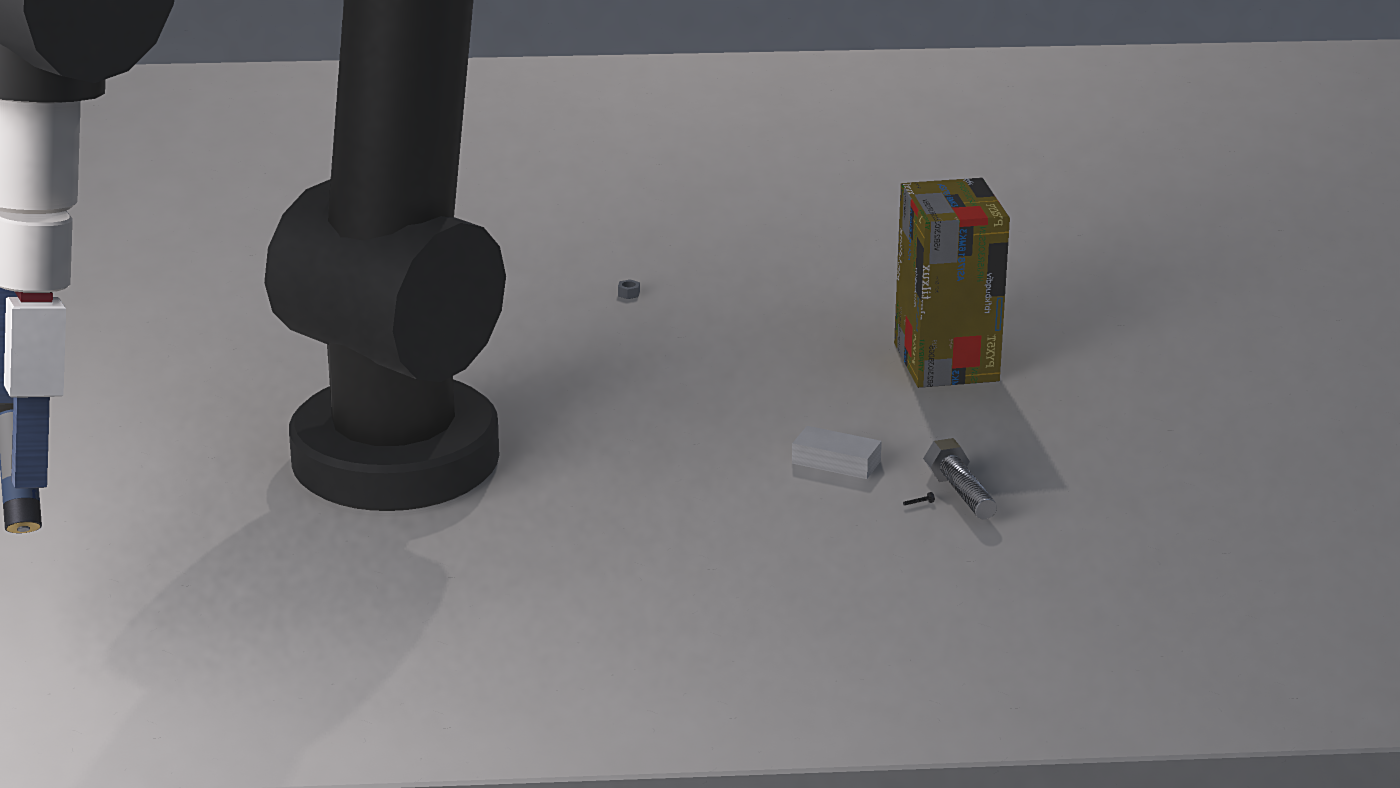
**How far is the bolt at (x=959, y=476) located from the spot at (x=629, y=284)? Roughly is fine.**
40 cm.

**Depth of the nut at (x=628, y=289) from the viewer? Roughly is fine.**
206 cm.

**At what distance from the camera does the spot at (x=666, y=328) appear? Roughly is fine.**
202 cm.

